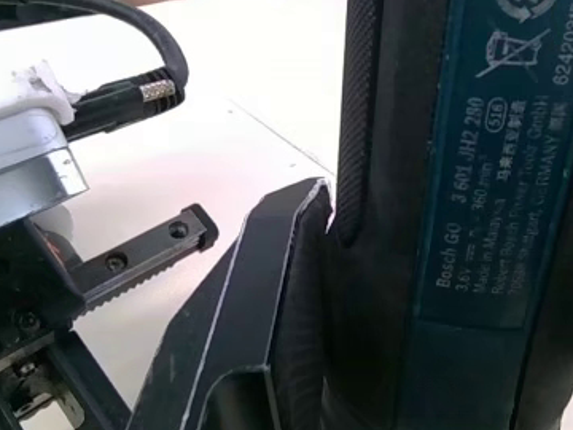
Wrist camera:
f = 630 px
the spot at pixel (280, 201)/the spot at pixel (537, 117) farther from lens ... The spot at pixel (280, 201)
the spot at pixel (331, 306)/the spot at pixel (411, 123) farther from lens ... The spot at pixel (331, 306)
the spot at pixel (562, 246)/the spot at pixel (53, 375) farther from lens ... The spot at pixel (53, 375)
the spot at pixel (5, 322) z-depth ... 0.133 m
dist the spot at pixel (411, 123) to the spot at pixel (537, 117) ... 0.013 m
